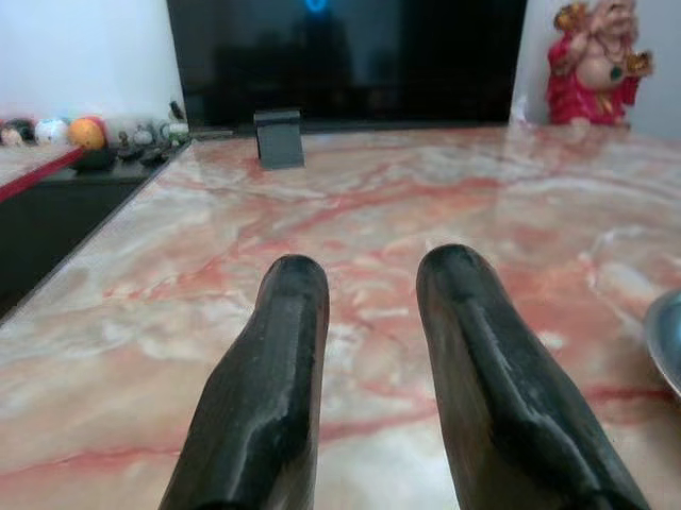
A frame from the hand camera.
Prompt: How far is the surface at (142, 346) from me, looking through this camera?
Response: 28.6 cm, roughly.

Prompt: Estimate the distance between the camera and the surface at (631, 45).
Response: Depth: 131.9 cm.

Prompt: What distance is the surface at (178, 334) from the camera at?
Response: The camera is 29.7 cm from the surface at (178, 334).

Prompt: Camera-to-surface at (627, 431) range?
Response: It's roughly 21.8 cm from the lens.

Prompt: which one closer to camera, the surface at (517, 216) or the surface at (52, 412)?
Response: The surface at (52, 412).

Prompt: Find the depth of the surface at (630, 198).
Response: About 51.1 cm.

